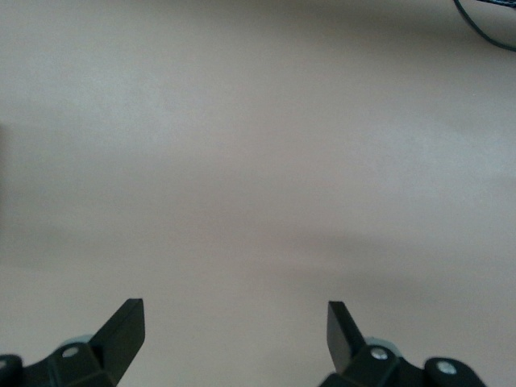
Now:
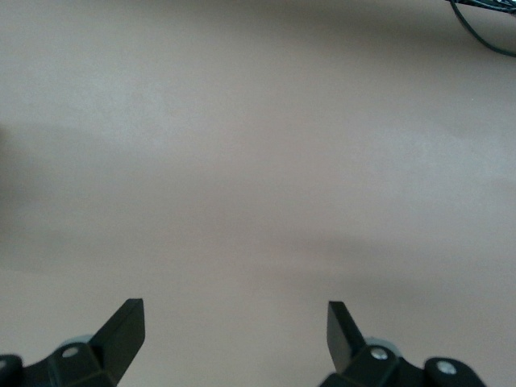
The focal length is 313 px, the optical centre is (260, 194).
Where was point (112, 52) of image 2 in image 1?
[111, 47]
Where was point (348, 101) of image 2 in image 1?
[348, 96]
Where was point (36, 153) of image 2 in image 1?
[35, 149]
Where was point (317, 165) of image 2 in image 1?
[317, 161]
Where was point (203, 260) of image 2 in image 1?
[203, 256]
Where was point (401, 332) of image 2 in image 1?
[402, 329]
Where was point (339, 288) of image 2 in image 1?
[339, 284]
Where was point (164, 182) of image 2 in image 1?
[164, 178]
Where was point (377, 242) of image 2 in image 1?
[378, 238]
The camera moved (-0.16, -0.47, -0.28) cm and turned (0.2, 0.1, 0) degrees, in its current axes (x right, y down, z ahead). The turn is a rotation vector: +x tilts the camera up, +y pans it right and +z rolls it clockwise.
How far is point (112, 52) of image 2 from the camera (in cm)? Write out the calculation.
Same point in image 1: (111, 47)
Lens distortion: small
With the camera's turn undone = (111, 47) rotated by (-0.2, -0.1, 0) degrees = (111, 48)
Shift in y = 48 - 52 = -4 px, too small to triangulate
Depth by eye ≈ 53.2 cm
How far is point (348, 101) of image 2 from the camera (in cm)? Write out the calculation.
Same point in image 1: (348, 96)
Lens distortion: small
With the camera's turn undone = (348, 96) rotated by (-0.2, -0.1, 0) degrees = (347, 97)
Shift in y = 97 - 101 = -4 px, too small to triangulate
Depth by eye ≈ 55.3 cm
